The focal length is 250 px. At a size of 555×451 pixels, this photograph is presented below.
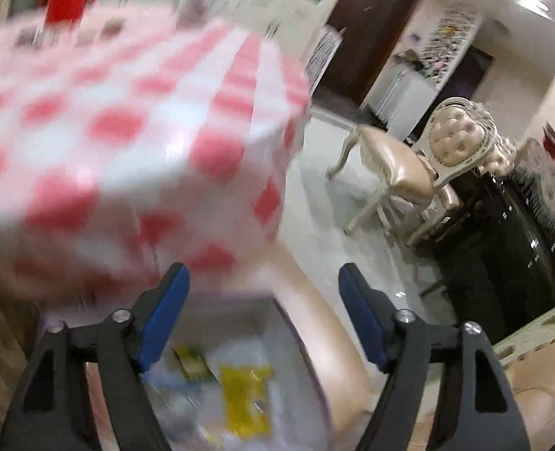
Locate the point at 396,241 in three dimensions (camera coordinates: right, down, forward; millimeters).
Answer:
(819, 120, 1582)

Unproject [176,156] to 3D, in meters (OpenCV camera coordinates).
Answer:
(-0.091, -0.062, 0.207)

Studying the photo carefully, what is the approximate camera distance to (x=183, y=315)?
0.306 m

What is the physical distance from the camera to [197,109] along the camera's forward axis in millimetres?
268

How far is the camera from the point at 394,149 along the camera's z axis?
1.276m

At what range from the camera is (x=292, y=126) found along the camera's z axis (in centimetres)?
35.4

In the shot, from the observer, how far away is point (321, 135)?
2122mm

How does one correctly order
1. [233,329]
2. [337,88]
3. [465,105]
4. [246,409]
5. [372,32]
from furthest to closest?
[337,88], [372,32], [465,105], [233,329], [246,409]

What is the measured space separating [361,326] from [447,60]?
351.2 cm

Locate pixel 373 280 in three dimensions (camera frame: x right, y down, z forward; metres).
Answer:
(0.526, 0.310, 1.281)

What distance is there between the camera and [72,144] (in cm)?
16.2

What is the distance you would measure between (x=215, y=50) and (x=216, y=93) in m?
0.267

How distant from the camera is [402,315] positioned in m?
0.075

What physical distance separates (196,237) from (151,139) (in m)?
0.121

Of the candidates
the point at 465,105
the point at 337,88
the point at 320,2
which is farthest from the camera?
the point at 337,88

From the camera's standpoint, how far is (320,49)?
81.57 inches

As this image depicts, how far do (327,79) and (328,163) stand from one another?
6.532ft

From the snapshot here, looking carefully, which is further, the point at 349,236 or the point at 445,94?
the point at 445,94

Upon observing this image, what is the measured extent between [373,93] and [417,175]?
98.52 inches

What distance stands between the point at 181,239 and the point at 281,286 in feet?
0.886

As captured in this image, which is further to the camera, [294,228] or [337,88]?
[337,88]

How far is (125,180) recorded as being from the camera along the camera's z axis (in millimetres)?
170

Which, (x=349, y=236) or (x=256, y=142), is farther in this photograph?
(x=349, y=236)
